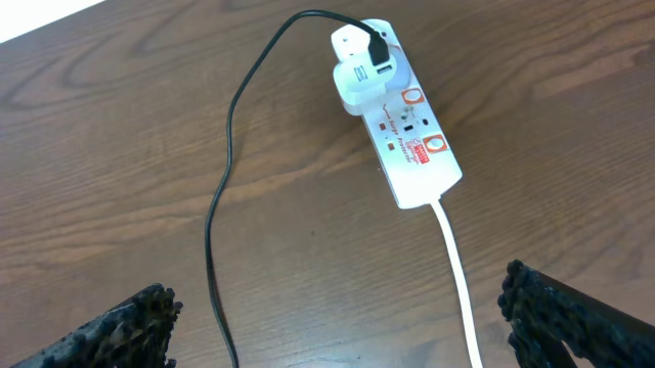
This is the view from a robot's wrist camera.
Query: From the wrist cam's point of view, where is the white adapter at <381, 91> relative to the gripper's aim, horizontally and vertically?
Result: 50 millimetres right, then 21 millimetres up
Query: How far into the scene is the white adapter at <381, 91>, counting from the camera?
Result: 305 millimetres
